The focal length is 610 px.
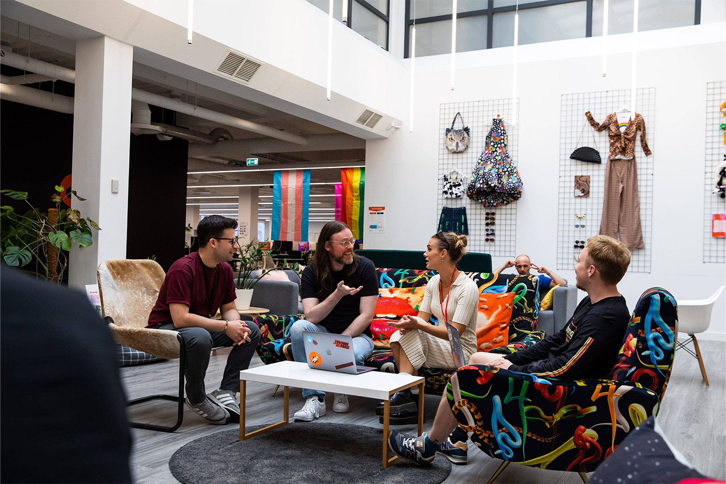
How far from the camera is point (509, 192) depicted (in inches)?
306

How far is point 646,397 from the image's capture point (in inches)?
84.8

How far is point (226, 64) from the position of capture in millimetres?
5906

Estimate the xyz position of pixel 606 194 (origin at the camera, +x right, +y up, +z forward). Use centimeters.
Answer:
(296, 58, 736)

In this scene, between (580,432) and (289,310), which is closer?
(580,432)

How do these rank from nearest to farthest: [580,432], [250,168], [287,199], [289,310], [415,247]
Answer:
[580,432]
[289,310]
[415,247]
[287,199]
[250,168]

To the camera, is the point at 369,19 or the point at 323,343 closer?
the point at 323,343

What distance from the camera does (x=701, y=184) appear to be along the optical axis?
23.0 feet

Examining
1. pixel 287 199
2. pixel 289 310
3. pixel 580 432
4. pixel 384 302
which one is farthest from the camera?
pixel 287 199

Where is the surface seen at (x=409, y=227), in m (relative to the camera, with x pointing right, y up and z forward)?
(0.67, 0.20, 8.62)

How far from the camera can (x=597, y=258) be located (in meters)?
2.45

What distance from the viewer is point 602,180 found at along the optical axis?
745 cm

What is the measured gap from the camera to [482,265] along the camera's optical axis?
18.2 feet

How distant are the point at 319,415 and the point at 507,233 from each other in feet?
16.7

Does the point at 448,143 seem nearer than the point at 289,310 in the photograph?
No

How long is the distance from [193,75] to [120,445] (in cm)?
591

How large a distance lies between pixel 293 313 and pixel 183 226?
682 centimetres

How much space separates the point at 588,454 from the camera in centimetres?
226

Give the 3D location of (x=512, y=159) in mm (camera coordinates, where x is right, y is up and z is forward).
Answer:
(1958, 1083, 7980)

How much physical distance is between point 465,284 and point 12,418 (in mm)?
2980

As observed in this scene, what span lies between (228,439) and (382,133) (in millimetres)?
6224

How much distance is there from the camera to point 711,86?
7.03 meters

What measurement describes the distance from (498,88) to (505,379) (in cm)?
645
